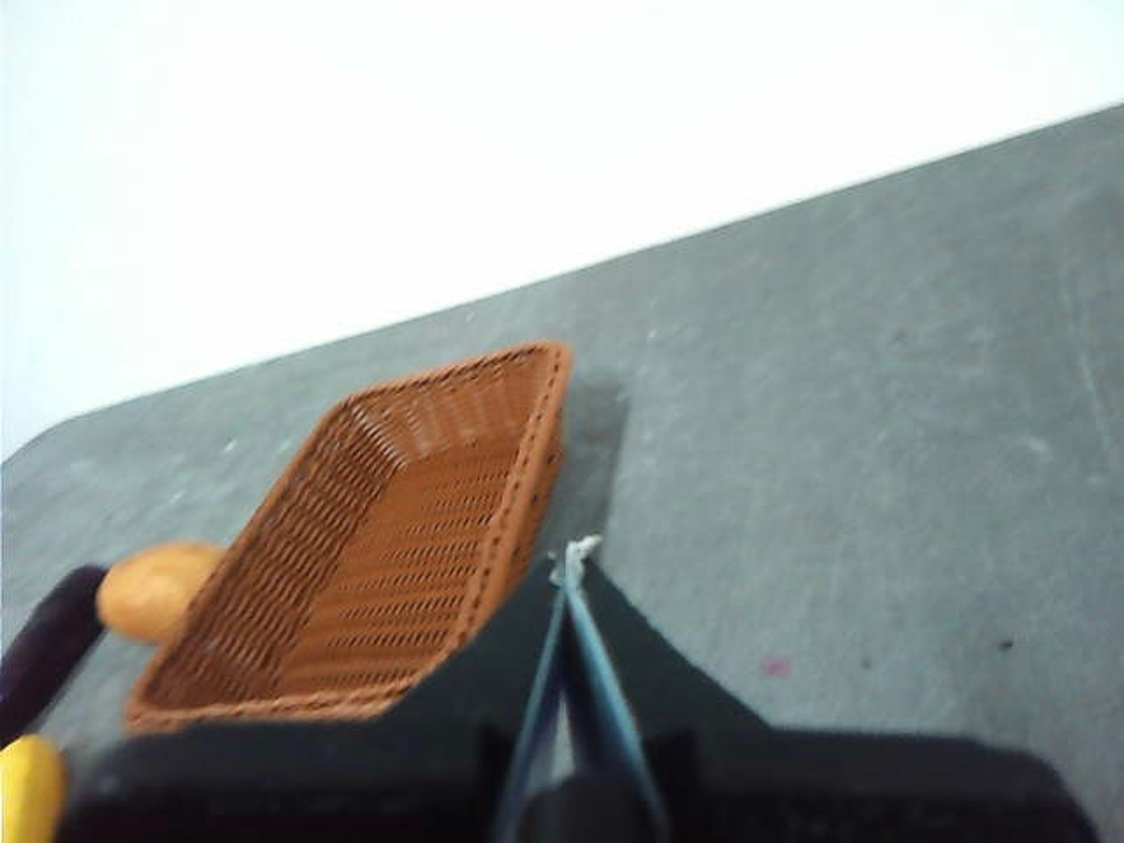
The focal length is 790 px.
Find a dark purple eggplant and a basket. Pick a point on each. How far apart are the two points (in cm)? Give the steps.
Dark purple eggplant: at (60, 631), depth ~ 52.3 cm
Basket: at (392, 536), depth ~ 49.8 cm
Difference across the image ~ 23.4 cm
Depth difference = 52.3 - 49.8 = 2.5 cm
Distance = sqrt(difference across the image**2 + depth difference**2) = sqrt(23.4**2 + 2.5**2) = 23.5 cm
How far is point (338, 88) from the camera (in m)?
0.73
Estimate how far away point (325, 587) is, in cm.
47.9
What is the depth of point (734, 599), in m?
0.38
